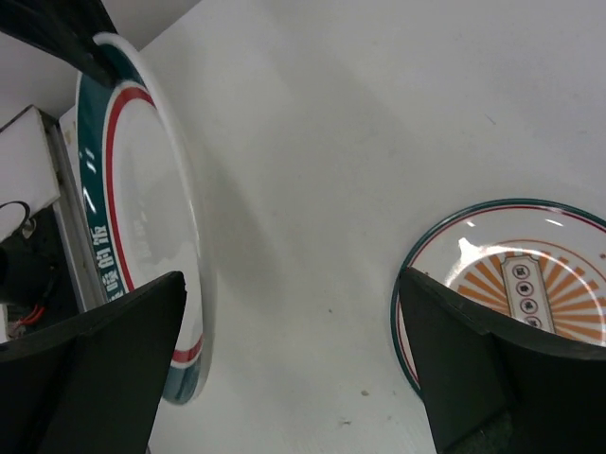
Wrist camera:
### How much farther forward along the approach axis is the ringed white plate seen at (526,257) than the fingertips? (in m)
0.080

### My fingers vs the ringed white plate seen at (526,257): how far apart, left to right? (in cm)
right 17.1

